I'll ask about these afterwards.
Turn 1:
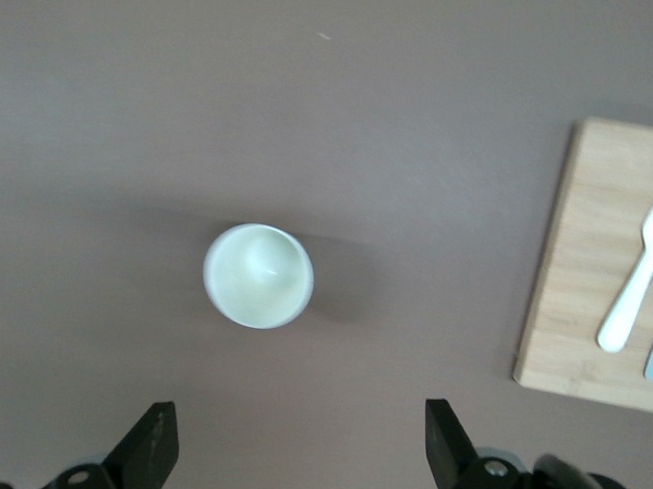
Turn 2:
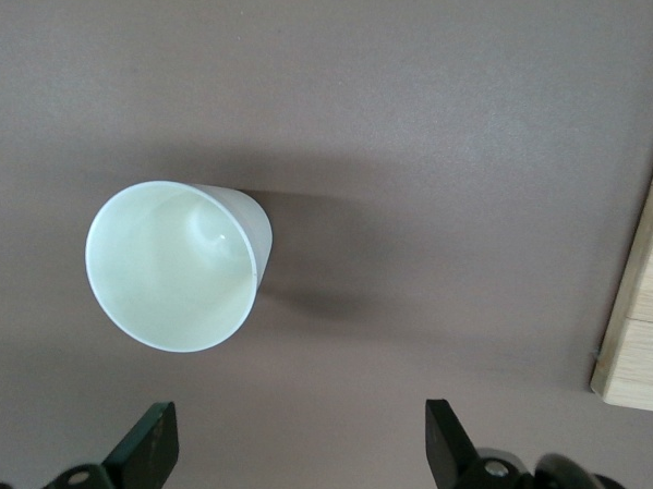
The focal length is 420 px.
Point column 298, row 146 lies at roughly twenty-four centimetres from the camera.
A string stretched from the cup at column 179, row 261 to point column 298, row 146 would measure nine centimetres.
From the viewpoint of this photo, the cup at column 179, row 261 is twenty-four centimetres away.
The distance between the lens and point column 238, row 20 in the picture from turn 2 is twenty-three centimetres.
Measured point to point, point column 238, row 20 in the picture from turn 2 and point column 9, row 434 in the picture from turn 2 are thirty-two centimetres apart.
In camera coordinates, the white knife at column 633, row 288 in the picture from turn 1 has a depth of thirty-five centimetres.
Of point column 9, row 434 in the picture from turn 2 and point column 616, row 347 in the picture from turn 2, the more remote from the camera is point column 9, row 434 in the picture from turn 2.
